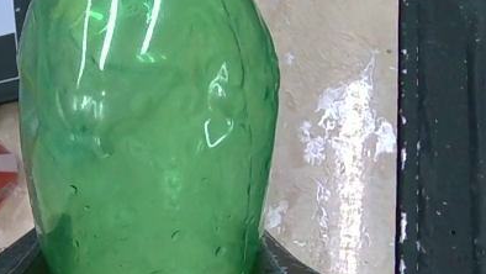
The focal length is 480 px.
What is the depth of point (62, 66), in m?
0.083
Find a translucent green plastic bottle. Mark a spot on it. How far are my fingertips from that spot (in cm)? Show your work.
Where the fingertips would meet: at (152, 231), depth: about 14.8 cm
Translucent green plastic bottle: at (151, 64), depth: about 8.2 cm
Forward = object depth - fingertip depth = 8.2 - 14.8 = -6.6 cm
Right of the fingertips: about 0.3 cm
Down from the fingertips: about -3.9 cm
Straight-line distance = sqrt(forward^2 + right^2 + down^2) = sqrt((-6.6)^2 + 0.3^2 + (-3.9)^2) = 7.7 cm
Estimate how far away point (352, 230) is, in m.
0.291
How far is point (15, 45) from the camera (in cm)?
33.2
